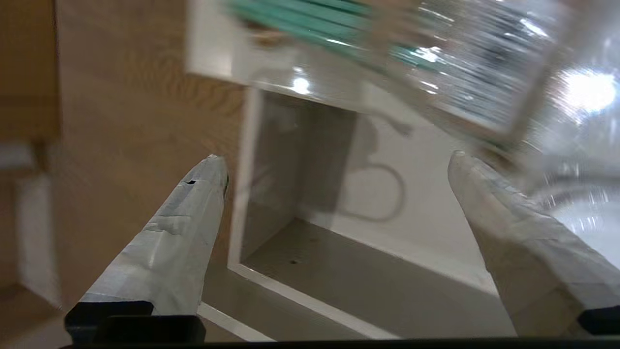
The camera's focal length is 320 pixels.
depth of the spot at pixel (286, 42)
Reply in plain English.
Around 23.0 cm.
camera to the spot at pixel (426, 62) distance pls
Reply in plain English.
It's 15.4 cm away.
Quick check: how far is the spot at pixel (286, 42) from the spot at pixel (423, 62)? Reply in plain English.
approx 11.4 cm
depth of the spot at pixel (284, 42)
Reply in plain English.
About 23.1 cm.
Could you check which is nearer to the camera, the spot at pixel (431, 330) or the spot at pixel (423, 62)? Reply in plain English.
The nearer one is the spot at pixel (423, 62).
